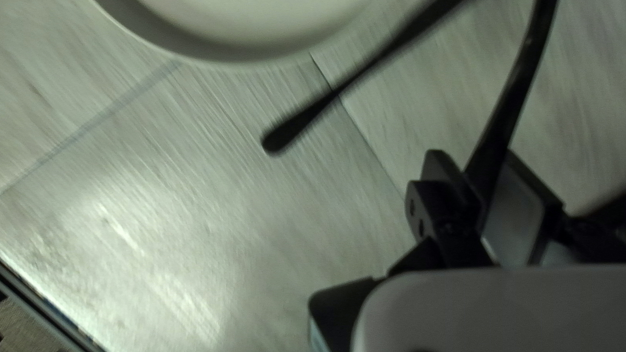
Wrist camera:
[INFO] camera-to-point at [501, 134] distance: 14 cm
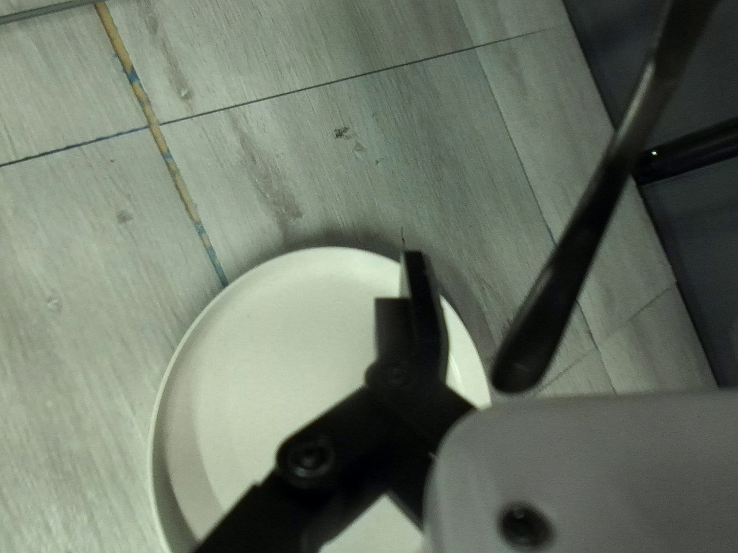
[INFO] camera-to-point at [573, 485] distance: 7 cm
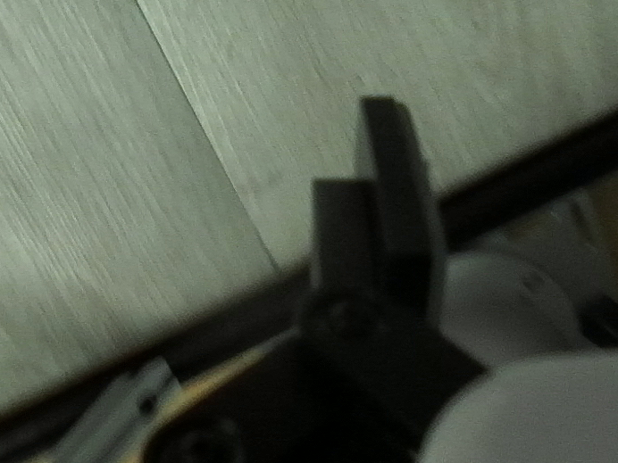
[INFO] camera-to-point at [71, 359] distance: 49 cm
